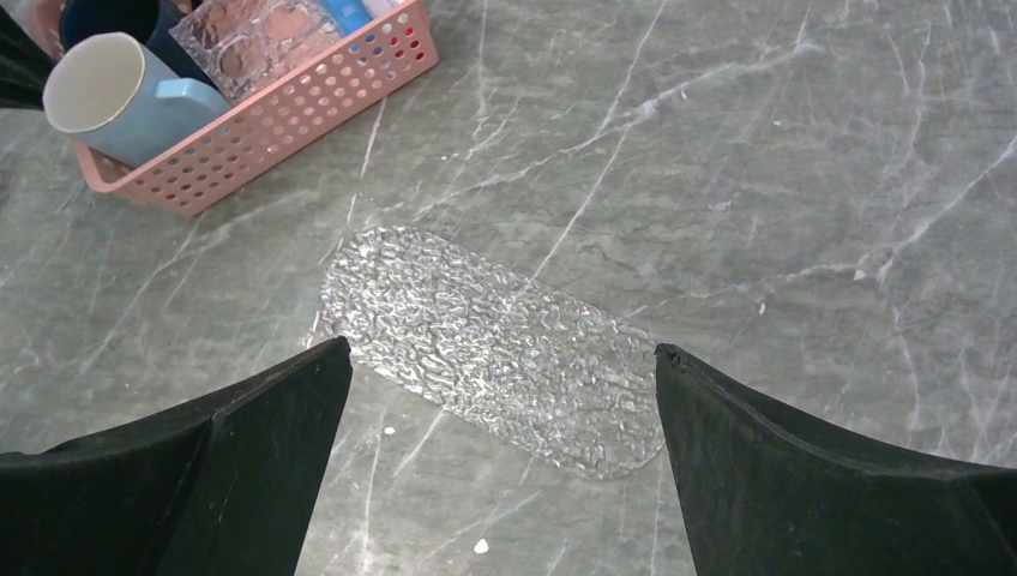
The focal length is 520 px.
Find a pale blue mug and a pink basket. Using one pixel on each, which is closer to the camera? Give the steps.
Pale blue mug: at (121, 105), depth ≈ 36.4 cm
Pink basket: at (386, 54), depth ≈ 42.3 cm
Depths: 36.4 < 42.3
Closer to the camera: pale blue mug
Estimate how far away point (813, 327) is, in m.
0.373
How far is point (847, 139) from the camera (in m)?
0.405
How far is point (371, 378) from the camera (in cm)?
40.5
